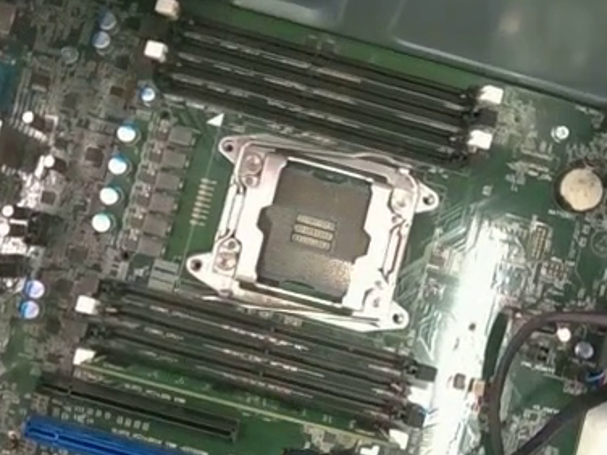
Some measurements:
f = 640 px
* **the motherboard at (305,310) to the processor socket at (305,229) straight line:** 3.7 centimeters.
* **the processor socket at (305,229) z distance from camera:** 29.1 centimeters.
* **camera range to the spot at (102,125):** 29.2 centimeters.
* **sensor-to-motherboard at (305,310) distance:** 28.9 centimeters.
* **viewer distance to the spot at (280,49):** 29.4 centimeters.
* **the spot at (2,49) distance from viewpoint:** 28.7 centimeters.
